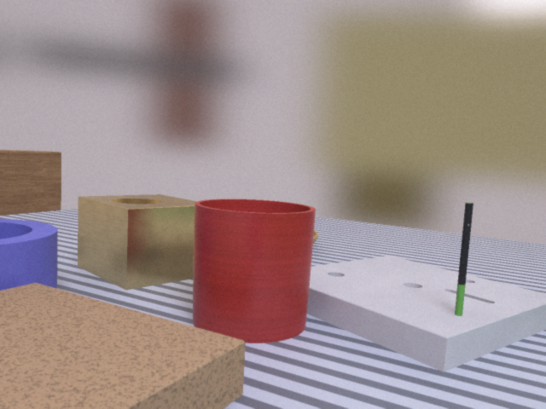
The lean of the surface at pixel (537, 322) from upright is 0°.
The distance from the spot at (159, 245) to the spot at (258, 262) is 0.134m.
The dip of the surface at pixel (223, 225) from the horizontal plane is 90°.
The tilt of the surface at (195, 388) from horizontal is 90°.
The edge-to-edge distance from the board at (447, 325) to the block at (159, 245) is 0.070m.
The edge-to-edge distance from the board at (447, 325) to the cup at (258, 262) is 0.006m.
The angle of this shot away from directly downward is 84°.
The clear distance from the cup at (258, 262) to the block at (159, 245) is 0.066m.
